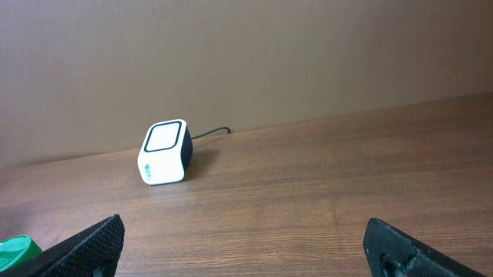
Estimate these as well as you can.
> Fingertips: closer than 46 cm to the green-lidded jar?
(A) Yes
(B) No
(A)
